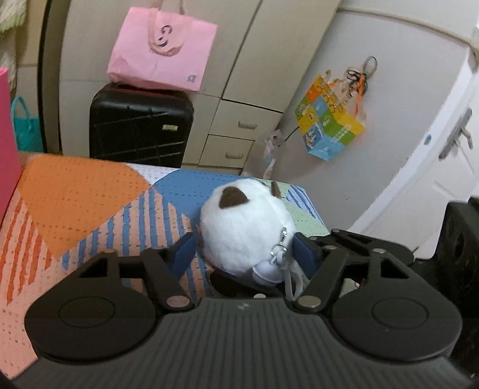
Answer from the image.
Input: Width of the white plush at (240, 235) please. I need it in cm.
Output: 6
